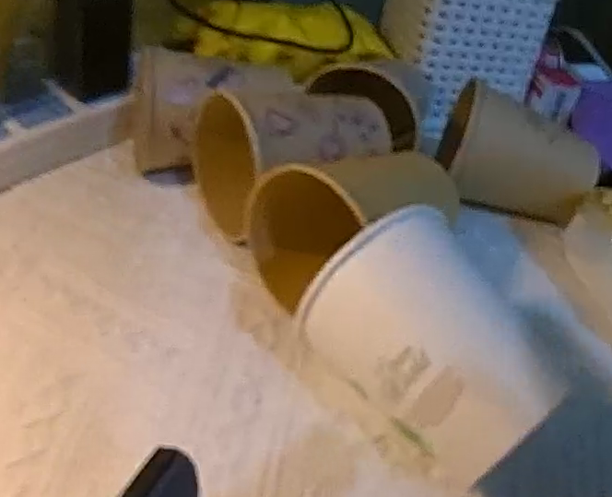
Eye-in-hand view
Prompt: which of the point at (223, 117) and the point at (213, 55) does the camera see from farther away
a. the point at (223, 117) b. the point at (213, 55)
Response: b. the point at (213, 55)

Prompt: Which of the two, the point at (357, 382) or the point at (52, 45), is further from the camera?
a. the point at (52, 45) b. the point at (357, 382)
Response: a. the point at (52, 45)

Prompt: Camera-to-point at (611, 240) range?
a. 25 cm b. 37 cm
Response: a. 25 cm

Prompt: Does the point at (182, 55) or the point at (114, 486) sit farther from the camera?
a. the point at (114, 486) b. the point at (182, 55)
Response: b. the point at (182, 55)

Prompt: How far apart, point to point, are the point at (114, 486) and the point at (213, 55)?
a. 26 cm b. 12 cm c. 55 cm
Response: a. 26 cm

Prompt: Can you estimate how far the point at (52, 45) is from the point at (611, 240)?
a. 17 cm b. 35 cm
Response: b. 35 cm

